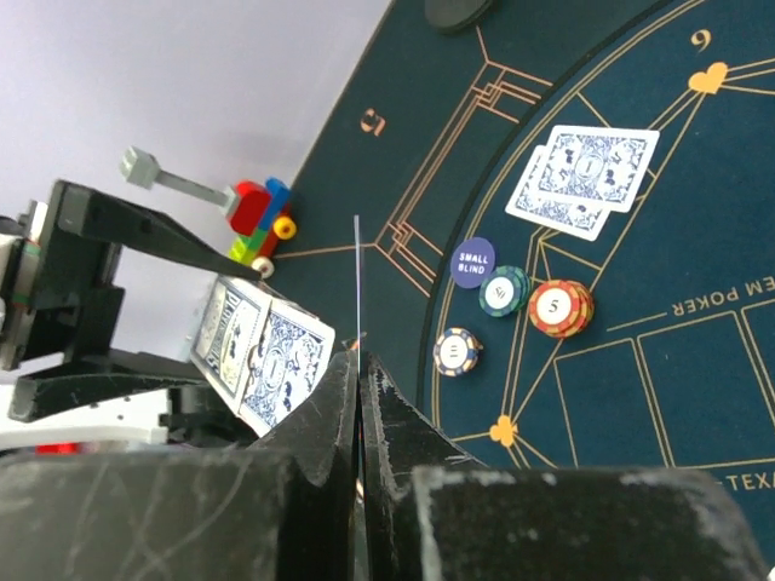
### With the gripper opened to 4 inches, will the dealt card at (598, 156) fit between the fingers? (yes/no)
yes

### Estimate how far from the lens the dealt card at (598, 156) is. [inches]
approx. 16.2 inches

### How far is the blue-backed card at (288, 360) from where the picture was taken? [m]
approx. 0.246 meters

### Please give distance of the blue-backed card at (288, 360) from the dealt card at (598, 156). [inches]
approx. 12.1 inches

